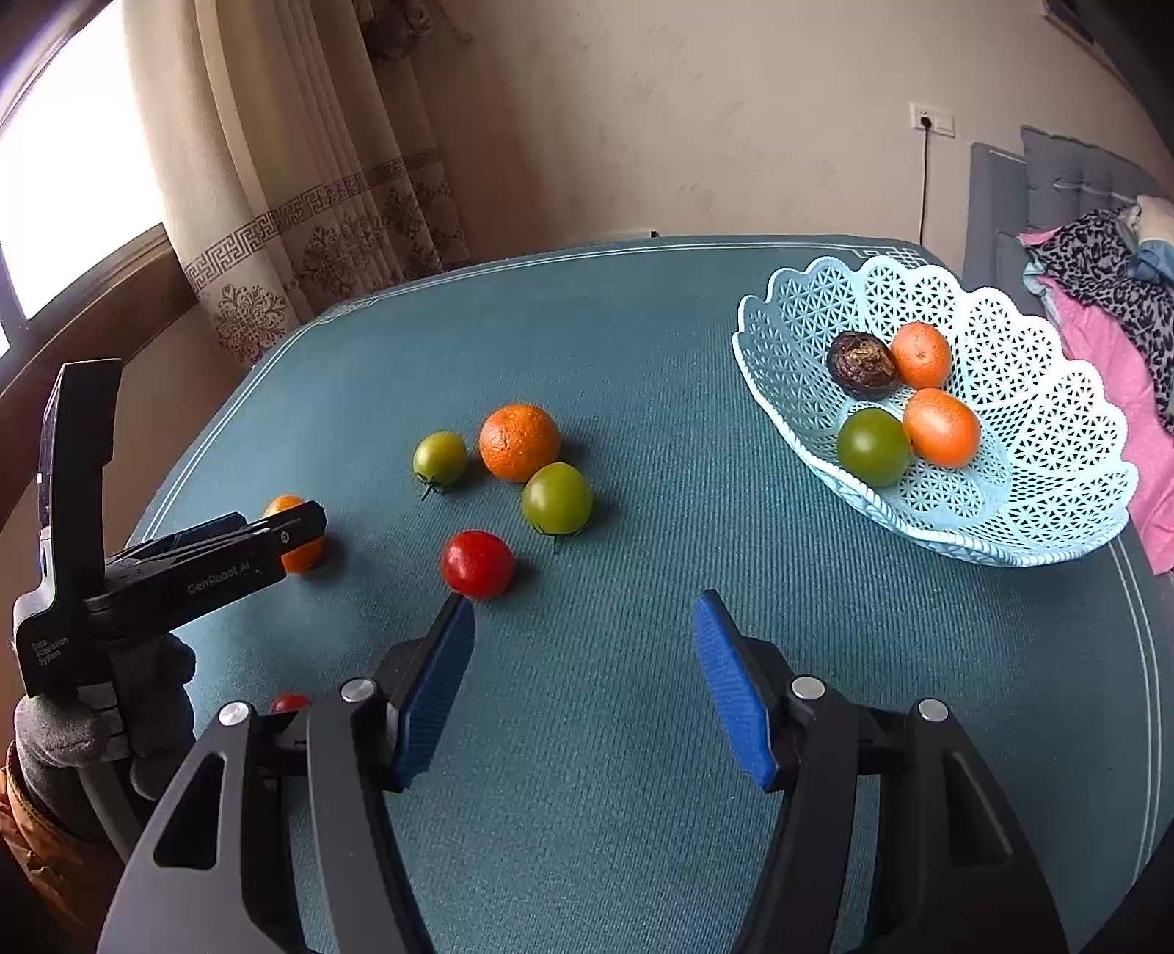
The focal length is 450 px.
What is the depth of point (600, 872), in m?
0.10
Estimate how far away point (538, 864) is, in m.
0.11
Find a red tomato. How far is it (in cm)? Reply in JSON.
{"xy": [475, 561], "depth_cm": 17.2}
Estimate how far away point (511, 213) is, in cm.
122.4
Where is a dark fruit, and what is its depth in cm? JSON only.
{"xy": [862, 365], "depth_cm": 19.6}
